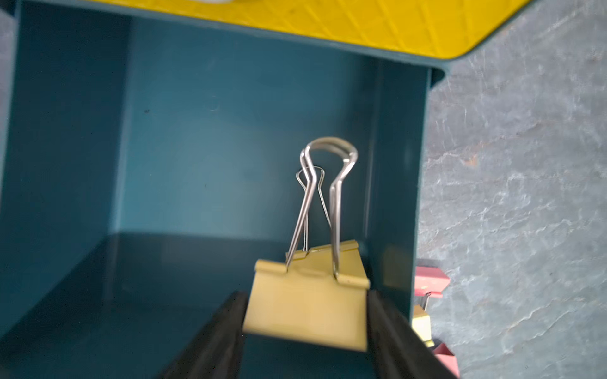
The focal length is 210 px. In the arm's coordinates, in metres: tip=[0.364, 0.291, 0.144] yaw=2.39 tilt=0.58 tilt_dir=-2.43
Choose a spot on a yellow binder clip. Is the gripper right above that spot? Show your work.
Yellow binder clip: at (309, 305)
Where the gripper would land: (306, 305)
Gap right in the image ≈ 0.000 m
Gap up in the image ≈ 0.004 m
Image right, in the arm's axes = (cos(yaw), sin(yaw)) = (cos(2.39), sin(2.39)) = (-0.731, 0.683)
Image up, in the arm's axes = (-sin(yaw), cos(yaw)) = (-0.683, -0.731)
Move = gap right * image right + gap up * image up = 0.000 * (-0.731, 0.683) + 0.004 * (-0.683, -0.731) = (-0.003, -0.003) m
Target = tip + move = (0.364, 0.291) + (-0.003, -0.003) = (0.361, 0.288) m
Distance to move = sqrt((-0.003)^2 + (-0.003)^2) = 0.004 m
Lined up (within 0.02 m)? 0.004 < 0.02, so yes
